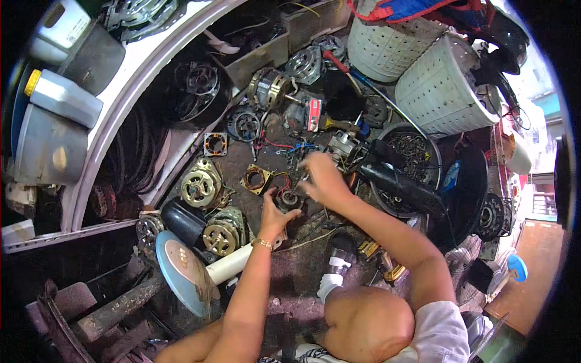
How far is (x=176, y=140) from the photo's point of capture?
0.536 m

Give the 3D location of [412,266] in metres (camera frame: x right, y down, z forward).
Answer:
(0.247, 0.162, 0.268)

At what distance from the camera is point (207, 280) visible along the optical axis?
0.447m

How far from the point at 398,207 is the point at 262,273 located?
0.455 m

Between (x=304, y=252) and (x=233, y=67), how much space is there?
60.6cm

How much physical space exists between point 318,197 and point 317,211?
0.726 feet

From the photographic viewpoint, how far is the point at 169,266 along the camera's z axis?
34.9 cm

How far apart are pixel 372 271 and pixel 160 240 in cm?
68.8

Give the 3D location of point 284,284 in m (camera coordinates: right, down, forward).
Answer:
(0.003, 0.363, 0.594)

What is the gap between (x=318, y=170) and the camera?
377mm

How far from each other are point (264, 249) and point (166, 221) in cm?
35.2

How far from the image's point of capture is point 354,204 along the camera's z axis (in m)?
0.360

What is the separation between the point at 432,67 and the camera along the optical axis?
302 mm

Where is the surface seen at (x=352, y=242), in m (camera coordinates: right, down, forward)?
(0.227, 0.199, 0.563)

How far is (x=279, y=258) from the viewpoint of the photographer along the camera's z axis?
0.602 m

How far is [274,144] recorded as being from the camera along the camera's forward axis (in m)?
0.597

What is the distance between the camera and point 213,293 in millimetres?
444
